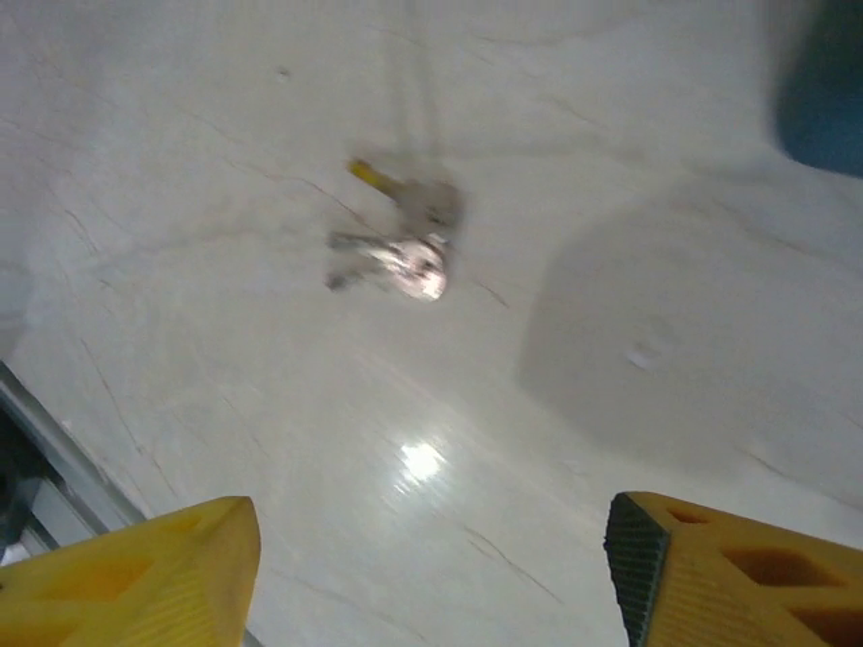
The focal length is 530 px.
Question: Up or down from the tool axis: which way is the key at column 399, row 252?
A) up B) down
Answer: A) up

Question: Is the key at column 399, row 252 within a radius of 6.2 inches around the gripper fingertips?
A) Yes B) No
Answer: A) Yes

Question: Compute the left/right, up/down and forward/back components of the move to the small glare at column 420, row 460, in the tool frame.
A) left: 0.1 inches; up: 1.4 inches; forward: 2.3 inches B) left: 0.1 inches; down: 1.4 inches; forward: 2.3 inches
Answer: B) left: 0.1 inches; down: 1.4 inches; forward: 2.3 inches

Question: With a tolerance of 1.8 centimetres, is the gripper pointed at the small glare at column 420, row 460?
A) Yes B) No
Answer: B) No

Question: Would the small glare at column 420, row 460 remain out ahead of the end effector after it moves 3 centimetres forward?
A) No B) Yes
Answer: B) Yes

